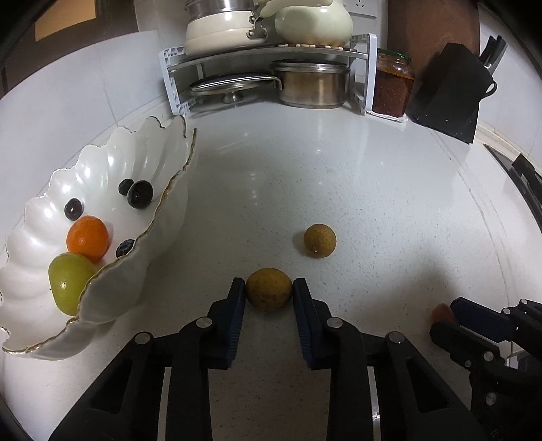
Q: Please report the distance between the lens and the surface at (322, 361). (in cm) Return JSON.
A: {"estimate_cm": 6.3}
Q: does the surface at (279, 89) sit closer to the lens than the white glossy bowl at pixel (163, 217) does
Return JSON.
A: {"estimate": false}
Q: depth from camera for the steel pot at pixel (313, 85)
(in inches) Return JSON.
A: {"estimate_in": 12.1}
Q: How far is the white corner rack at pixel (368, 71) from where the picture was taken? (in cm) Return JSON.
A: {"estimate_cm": 25.0}
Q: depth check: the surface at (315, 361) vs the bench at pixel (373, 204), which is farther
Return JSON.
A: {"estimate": "bench at pixel (373, 204)"}
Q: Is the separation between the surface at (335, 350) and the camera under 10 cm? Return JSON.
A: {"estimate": true}
